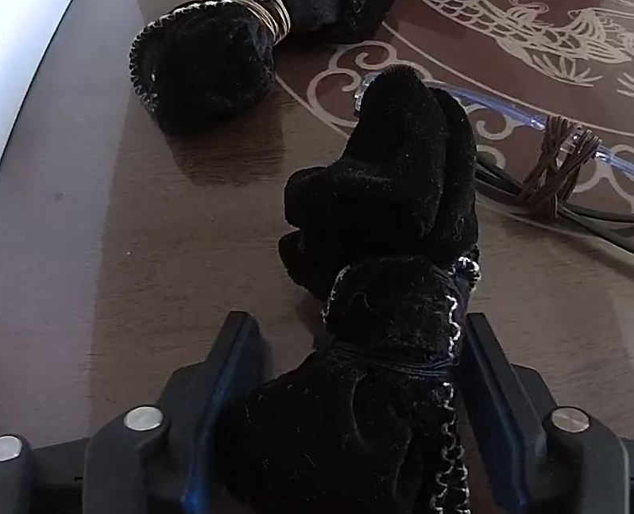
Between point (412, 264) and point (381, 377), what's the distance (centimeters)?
I get 2.4 centimeters.
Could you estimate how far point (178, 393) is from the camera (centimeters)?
That's 9.0 centimeters.
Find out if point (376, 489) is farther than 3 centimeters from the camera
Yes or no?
Yes.
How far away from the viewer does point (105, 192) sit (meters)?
0.159 meters or so.
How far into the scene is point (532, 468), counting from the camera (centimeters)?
Looks like 6.8 centimeters.
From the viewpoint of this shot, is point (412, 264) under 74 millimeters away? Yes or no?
No.
